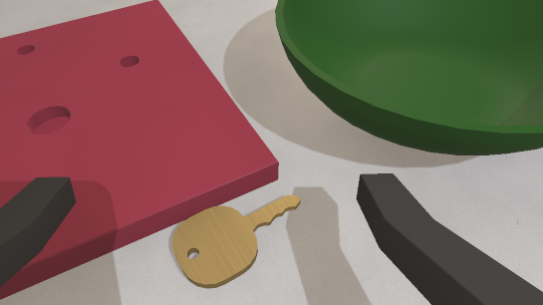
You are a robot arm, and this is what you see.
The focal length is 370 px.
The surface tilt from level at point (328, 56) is 36°.
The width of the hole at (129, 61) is 0.01m.
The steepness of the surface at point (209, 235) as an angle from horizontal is 0°.
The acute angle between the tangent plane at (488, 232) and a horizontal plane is 0°.
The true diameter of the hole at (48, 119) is 0.02m.
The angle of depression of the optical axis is 48°.
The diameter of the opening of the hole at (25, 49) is 0.01m.
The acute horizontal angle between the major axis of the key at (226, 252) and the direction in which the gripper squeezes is 30°.
